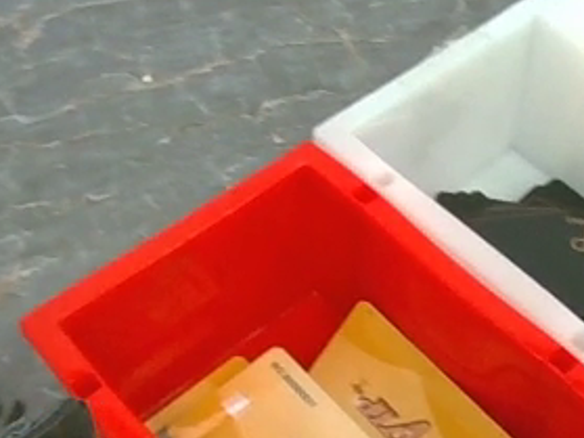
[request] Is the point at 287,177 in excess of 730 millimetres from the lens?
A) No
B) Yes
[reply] A
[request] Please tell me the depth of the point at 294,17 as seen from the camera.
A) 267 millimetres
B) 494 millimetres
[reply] B
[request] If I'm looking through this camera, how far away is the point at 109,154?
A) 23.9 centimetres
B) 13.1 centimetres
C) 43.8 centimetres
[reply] C
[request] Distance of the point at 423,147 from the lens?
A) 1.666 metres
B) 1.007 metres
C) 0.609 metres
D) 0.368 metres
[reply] D
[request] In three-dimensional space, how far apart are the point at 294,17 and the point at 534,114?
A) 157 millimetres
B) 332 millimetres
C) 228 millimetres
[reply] A
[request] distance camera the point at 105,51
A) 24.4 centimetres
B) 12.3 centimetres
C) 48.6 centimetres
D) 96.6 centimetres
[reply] C
